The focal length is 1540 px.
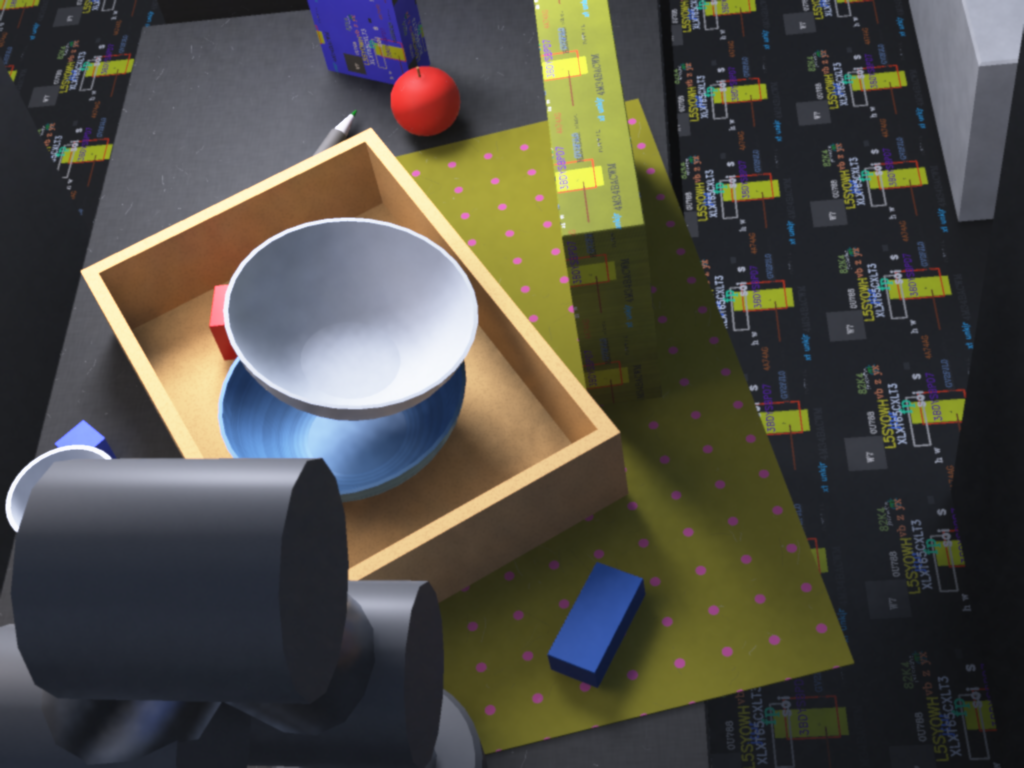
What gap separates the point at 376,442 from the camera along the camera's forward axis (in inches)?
45.42

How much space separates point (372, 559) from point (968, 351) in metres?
1.514

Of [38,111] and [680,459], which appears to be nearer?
[680,459]

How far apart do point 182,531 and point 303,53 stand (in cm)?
92.8

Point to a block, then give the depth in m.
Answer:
(596, 624), 1.018 m

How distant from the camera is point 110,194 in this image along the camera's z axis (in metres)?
1.375

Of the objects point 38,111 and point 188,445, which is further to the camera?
point 38,111

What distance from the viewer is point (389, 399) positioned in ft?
3.659

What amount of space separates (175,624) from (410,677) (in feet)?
0.763

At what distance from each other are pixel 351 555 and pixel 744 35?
6.362ft

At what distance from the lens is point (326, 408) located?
40.96 inches

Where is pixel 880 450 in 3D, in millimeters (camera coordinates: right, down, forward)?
(529, 95, 2215)

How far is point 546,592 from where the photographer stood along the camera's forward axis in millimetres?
1063

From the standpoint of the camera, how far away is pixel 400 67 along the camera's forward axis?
54.76 inches

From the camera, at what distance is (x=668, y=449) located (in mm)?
1122

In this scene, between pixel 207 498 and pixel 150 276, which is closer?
pixel 207 498

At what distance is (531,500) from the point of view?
1044mm

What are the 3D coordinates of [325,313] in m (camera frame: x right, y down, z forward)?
(-0.140, -0.053, 1.160)
